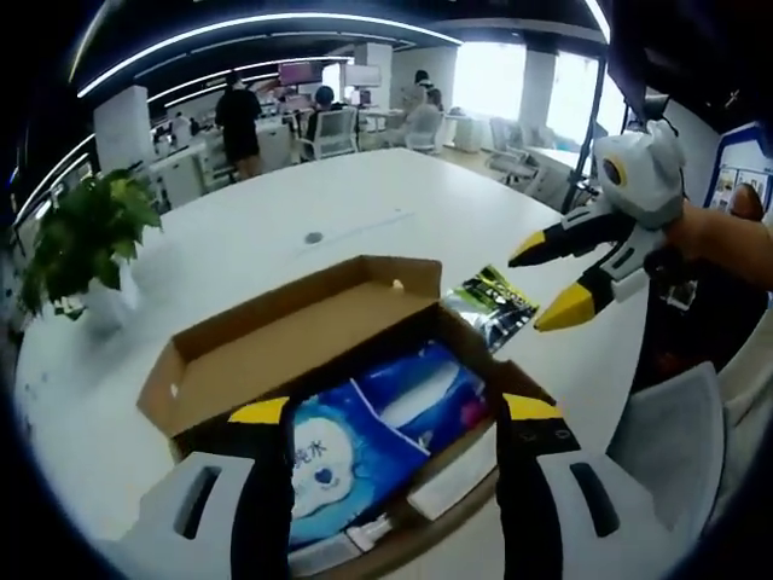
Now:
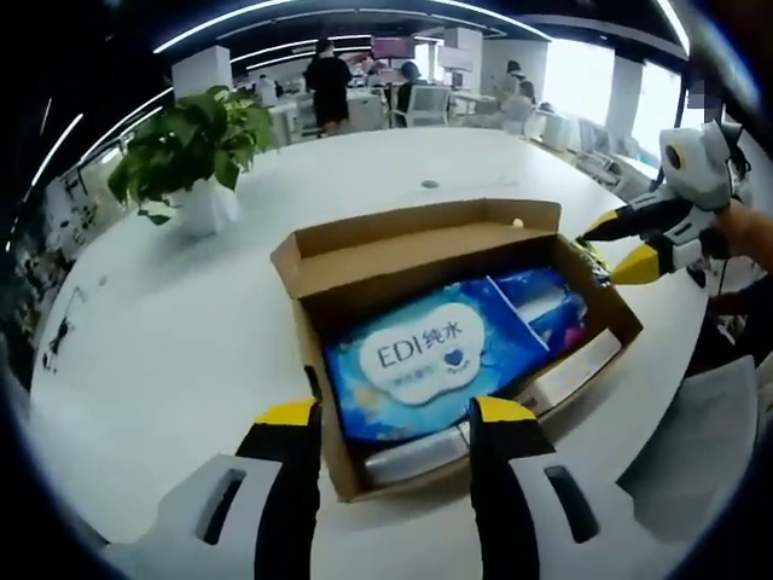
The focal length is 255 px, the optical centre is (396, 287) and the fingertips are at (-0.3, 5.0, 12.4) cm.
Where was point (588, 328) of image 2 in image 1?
[491, 402]
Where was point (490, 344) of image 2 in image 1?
[362, 456]
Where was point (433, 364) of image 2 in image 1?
[305, 482]
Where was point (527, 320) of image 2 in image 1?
[398, 426]
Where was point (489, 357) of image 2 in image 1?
[363, 468]
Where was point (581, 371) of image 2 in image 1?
[469, 476]
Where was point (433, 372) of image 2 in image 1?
[306, 490]
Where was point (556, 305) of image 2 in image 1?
[440, 394]
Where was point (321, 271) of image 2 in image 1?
[196, 389]
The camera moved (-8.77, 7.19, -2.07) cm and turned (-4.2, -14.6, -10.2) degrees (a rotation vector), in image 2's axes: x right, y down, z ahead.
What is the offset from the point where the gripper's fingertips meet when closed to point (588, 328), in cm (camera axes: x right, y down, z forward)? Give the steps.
Same point in image 1: (491, 402)
Lens distortion: too large to triangulate
Depth by eye ≈ 22.4 cm
Right of the camera ≈ 21.7 cm
Down from the camera ≈ 4.5 cm
Offset = (right, down, depth) − fingertips = (21.7, 4.5, 22.4) − (-0.3, 5.0, 12.4) = (22.0, -0.5, 10.0) cm
Would the fingertips close on that exact spot? no
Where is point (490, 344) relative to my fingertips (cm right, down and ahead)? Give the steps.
Same point in image 1: (362, 456)
Lens distortion: too large to triangulate
Depth by eye ≈ 20.6 cm
Right of the camera ≈ 8.2 cm
Down from the camera ≈ 5.0 cm
Offset = (right, down, depth) − fingertips = (8.2, 5.0, 20.6) − (-0.3, 5.0, 12.4) = (8.5, 0.0, 8.2) cm
Would the fingertips close on that exact spot? no
